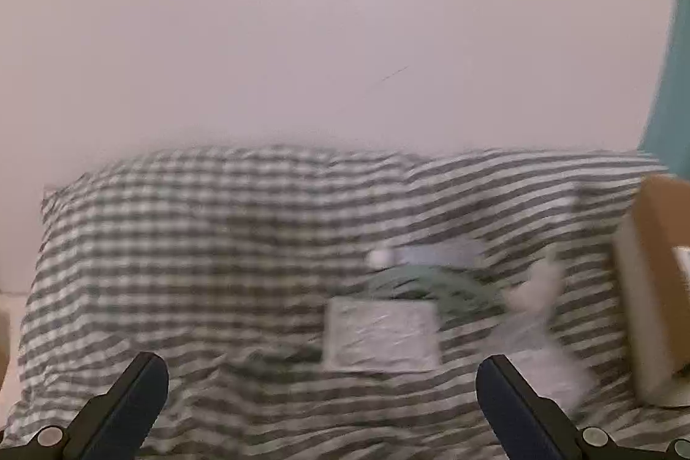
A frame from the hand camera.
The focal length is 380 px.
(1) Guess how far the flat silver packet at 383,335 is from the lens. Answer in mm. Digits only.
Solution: 306
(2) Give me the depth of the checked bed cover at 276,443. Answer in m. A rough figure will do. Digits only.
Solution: 0.23
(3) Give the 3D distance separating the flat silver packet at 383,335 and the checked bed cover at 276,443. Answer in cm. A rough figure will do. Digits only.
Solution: 12
